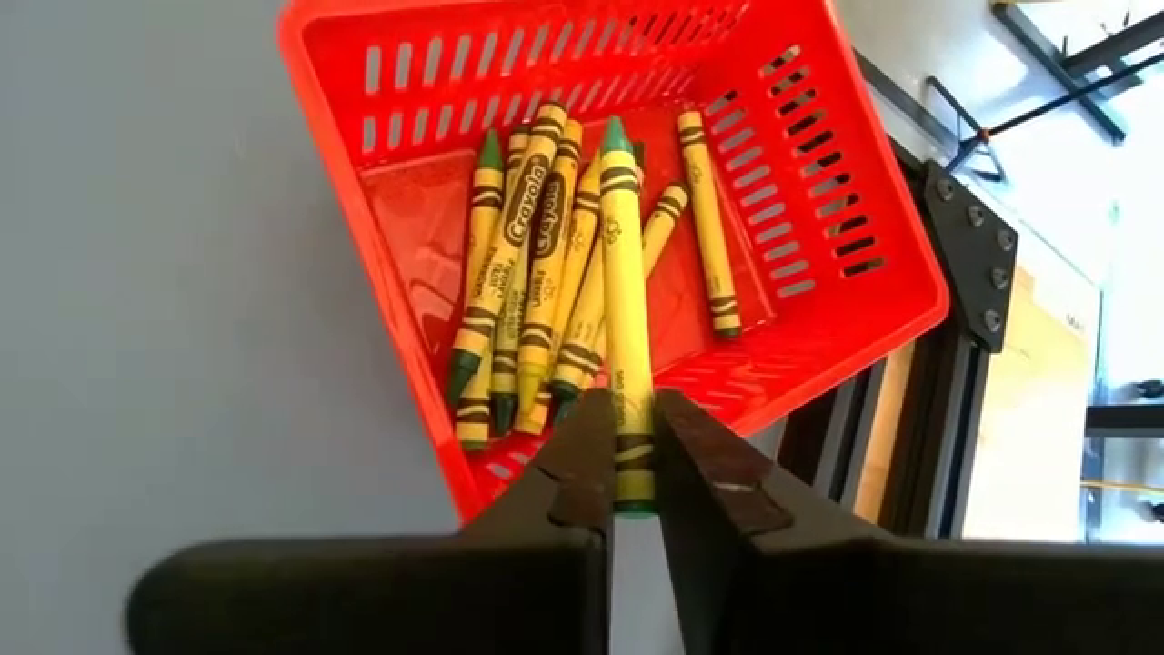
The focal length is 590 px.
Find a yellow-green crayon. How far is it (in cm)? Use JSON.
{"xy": [693, 142], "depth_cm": 20.6}
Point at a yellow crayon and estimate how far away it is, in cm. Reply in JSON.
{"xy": [548, 242], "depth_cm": 16.8}
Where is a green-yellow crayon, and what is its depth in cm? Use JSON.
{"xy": [506, 333], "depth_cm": 16.2}
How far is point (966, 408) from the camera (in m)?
0.237
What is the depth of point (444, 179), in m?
0.174
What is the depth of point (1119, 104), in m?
2.204
